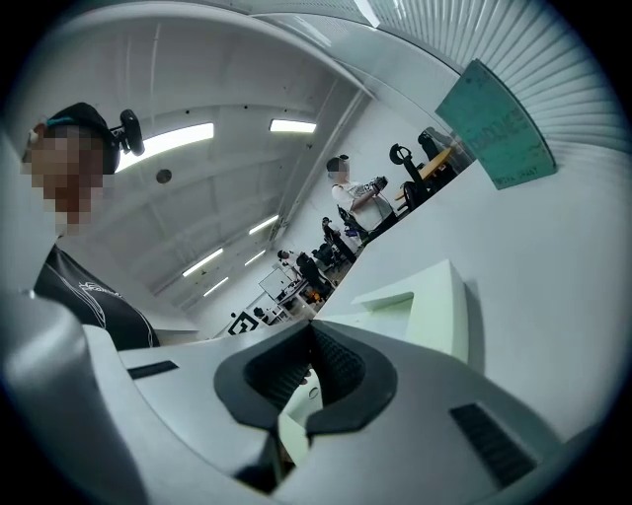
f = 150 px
Point [255, 143] vs point [335, 259], which is nearer the lens?
point [255, 143]
Tell me which of point [308, 208] and point [237, 162] sits nearer to the lens.
point [237, 162]
Is point [368, 145] set back farther from the camera than point [359, 303]? (yes/no)
yes
Give me the range from the camera to point [324, 283]. Measure in m.
2.84 metres
How far is point [324, 283] to point [255, 143], in m?
3.58 metres
Based on this photo, what's the distance between point [359, 303] and point [237, 162], in m?
4.03 metres
